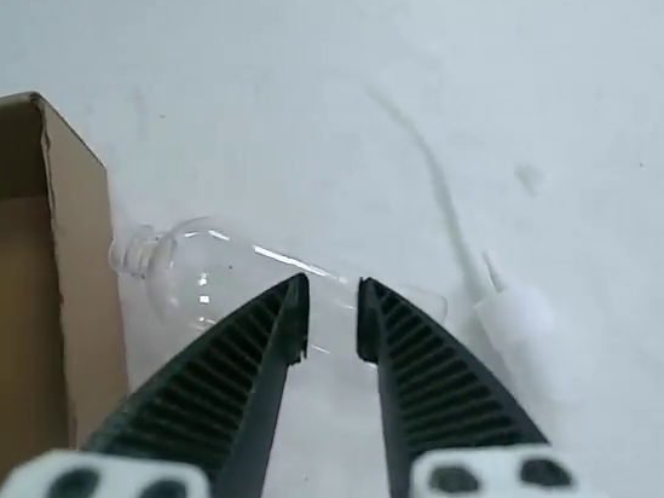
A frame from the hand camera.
> how far away is the point at 524,7 from the camera in this shot
Answer in a sentence.
The camera's distance to the point at 524,7 comes out to 253 millimetres.
> Guess how far the point at 416,162 is from the lens. Answer in a sentence.
The z-distance from the camera to the point at 416,162 is 226 millimetres.
> Determine whether the point at 63,475 is positioned farther from the camera than the point at 437,342.
No
> how far between the point at 416,162 and the point at 524,7
Reply in plain English.
Straight-line distance, the point at 416,162 to the point at 524,7: 98 millimetres.
